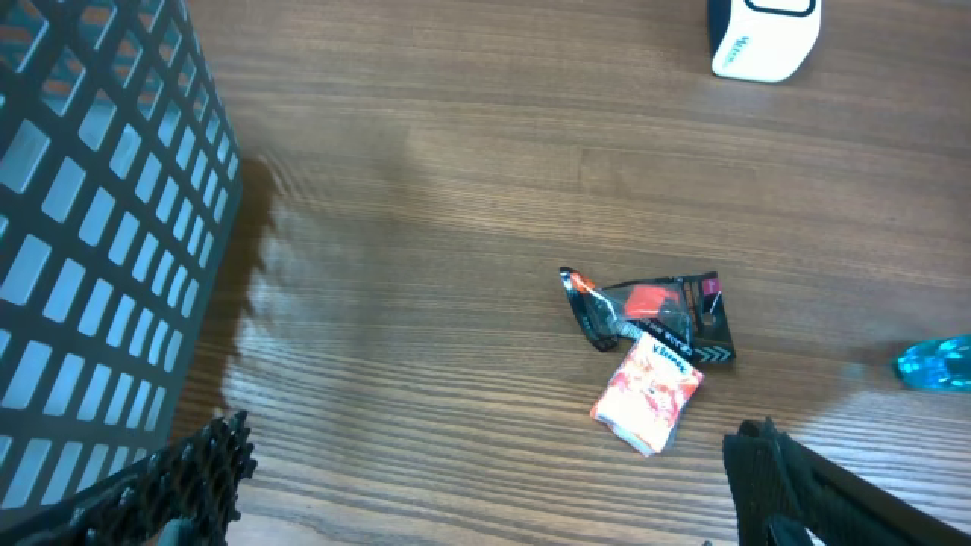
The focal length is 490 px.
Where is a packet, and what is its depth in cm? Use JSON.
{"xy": [669, 308], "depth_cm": 38.3}
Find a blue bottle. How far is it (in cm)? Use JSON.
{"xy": [935, 361], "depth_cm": 37.0}
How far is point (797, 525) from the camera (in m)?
0.079
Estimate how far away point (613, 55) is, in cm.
51.8
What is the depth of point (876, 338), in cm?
41.3
